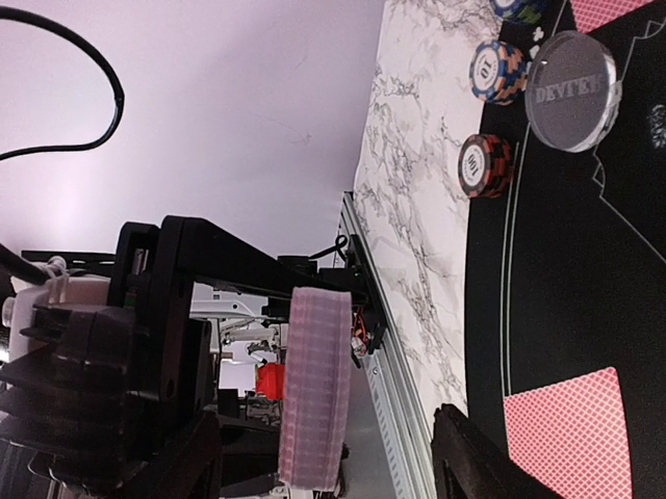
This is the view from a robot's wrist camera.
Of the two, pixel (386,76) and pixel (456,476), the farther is pixel (386,76).
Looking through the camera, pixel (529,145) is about 17 cm away.
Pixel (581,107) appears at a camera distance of 13 cm.
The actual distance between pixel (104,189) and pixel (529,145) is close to 72 cm.
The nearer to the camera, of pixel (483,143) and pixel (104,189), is pixel (483,143).
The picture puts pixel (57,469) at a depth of 4 cm.
